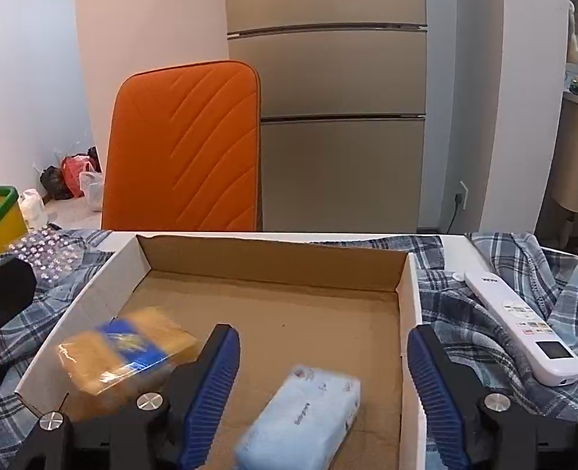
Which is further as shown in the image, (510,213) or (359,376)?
(510,213)

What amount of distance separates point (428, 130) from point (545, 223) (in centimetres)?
78.4

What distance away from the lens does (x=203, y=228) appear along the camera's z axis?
59.8 centimetres

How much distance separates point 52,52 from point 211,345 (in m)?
3.480

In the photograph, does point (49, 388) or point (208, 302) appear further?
point (208, 302)

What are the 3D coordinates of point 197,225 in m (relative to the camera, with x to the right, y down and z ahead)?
(-0.159, -0.016, 0.605)

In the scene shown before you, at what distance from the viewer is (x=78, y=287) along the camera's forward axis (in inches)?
12.68

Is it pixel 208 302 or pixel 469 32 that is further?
pixel 469 32

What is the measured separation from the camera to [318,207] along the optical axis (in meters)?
1.076

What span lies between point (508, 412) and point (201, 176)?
1.818 feet

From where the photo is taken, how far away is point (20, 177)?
236.1cm

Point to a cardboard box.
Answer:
(406,312)

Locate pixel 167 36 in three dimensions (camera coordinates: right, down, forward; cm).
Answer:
(-54.4, -85.2, 132.3)

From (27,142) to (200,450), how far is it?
130.13 inches

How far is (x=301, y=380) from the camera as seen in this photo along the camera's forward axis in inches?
7.17

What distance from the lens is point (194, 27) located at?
1.295 meters

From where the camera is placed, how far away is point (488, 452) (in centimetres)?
5.8

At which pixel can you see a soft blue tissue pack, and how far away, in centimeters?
[301, 429], 15.6 centimeters

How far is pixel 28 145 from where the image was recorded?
2.402 metres

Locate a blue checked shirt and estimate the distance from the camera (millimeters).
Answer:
[481, 348], 207 millimeters
